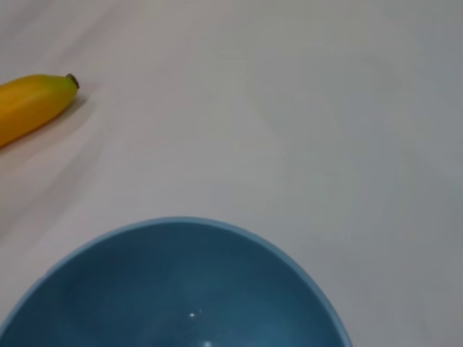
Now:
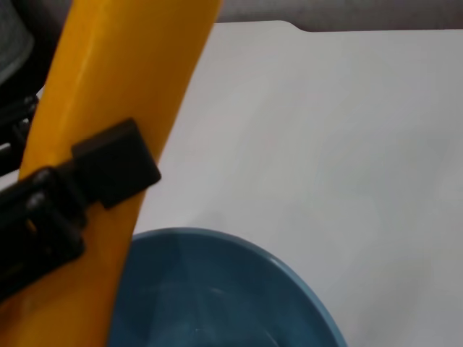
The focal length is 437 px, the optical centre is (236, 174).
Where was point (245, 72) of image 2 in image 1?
out of view
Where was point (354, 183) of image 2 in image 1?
[284, 57]
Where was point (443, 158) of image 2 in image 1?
[381, 44]
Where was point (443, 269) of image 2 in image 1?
[355, 152]
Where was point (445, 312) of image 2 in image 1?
[348, 193]
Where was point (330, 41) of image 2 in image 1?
out of view
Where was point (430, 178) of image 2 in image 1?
[363, 62]
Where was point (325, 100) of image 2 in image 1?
out of view
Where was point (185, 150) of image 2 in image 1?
out of view
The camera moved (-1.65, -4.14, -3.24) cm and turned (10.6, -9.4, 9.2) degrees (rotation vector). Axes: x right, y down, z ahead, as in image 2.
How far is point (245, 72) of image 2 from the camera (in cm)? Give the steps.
In image 1: out of view, so can't triangulate
Estimated depth ≈ 48.8 cm
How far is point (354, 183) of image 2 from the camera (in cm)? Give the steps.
In image 1: (284, 57)
Lens distortion: small
With the camera's turn undone = (284, 57) rotated by (-10.6, 9.4, -9.2) degrees = (342, 126)
Shift in y = 126 - 183 = -57 px
Pixels from centre = 126 - 174 = -48 px
Depth = (focal length · move down - pixels from centre · move ahead) / shift = (437 · (-4.14) - (-48) · (-3.24)) / (-57) = (-1809.18 - 155.52) / (-57) = -1964.7 / (-57) = 34.5 cm
